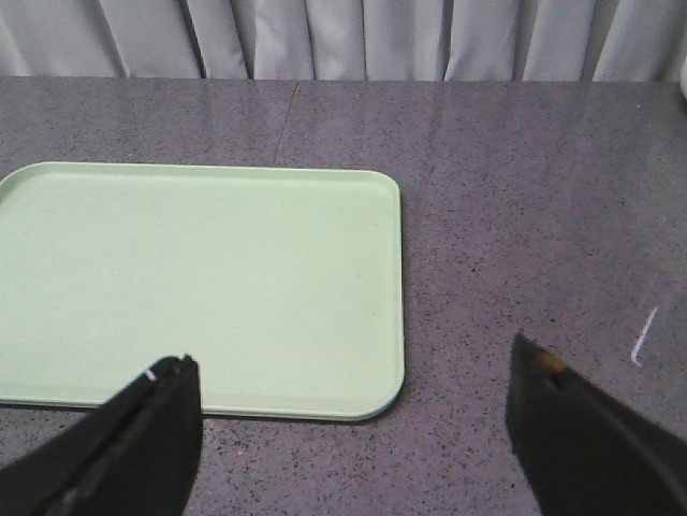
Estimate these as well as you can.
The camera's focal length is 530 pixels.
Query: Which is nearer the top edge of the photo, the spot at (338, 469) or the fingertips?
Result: the fingertips
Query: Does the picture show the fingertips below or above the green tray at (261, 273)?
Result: below
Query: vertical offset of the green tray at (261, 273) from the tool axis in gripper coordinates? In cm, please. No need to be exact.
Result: down by 10 cm
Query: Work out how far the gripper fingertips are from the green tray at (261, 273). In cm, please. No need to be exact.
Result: 31 cm
